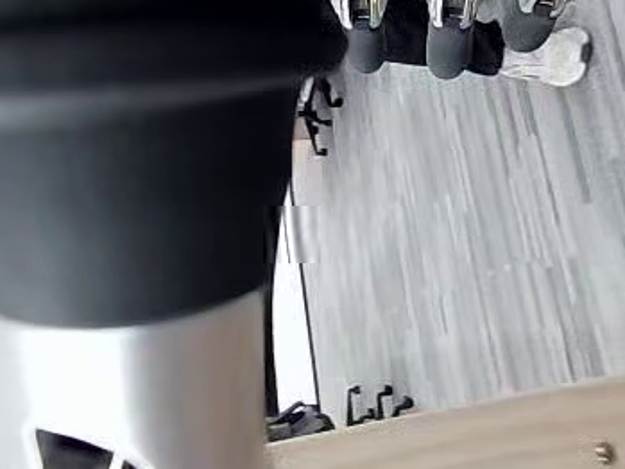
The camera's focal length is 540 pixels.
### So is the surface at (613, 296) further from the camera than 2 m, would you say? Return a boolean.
false

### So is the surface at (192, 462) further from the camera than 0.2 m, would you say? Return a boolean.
false

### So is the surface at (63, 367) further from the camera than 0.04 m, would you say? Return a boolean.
true

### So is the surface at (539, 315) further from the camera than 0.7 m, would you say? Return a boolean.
true

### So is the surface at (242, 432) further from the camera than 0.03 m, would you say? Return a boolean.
true

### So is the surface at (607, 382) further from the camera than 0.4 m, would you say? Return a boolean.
false

